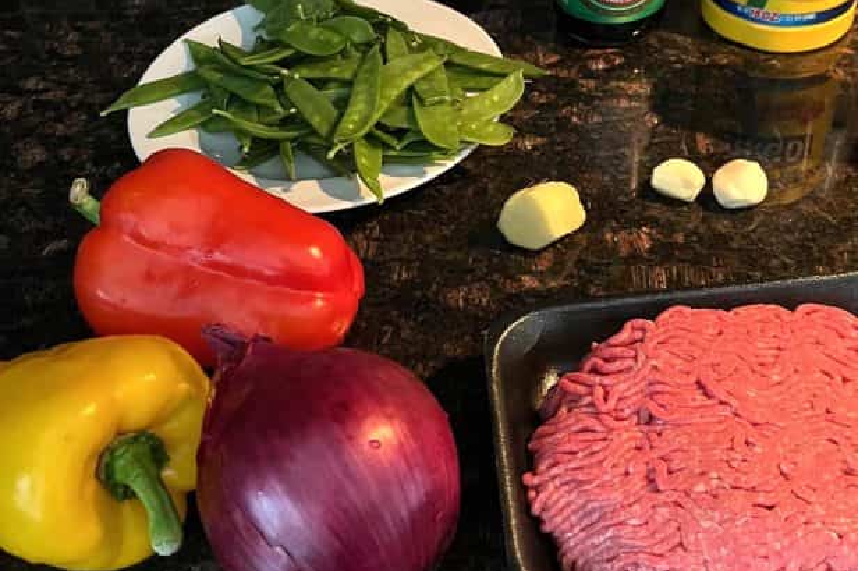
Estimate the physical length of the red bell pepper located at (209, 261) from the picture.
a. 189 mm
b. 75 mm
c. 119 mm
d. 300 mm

c

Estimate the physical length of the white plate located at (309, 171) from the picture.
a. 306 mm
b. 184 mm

b

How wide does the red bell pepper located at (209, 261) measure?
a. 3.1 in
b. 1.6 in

a

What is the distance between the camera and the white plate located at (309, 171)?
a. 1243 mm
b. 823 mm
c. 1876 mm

b

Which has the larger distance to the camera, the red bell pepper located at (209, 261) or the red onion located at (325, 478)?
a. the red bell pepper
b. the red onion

a

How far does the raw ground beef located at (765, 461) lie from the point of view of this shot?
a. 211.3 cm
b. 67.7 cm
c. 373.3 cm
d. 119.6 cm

b

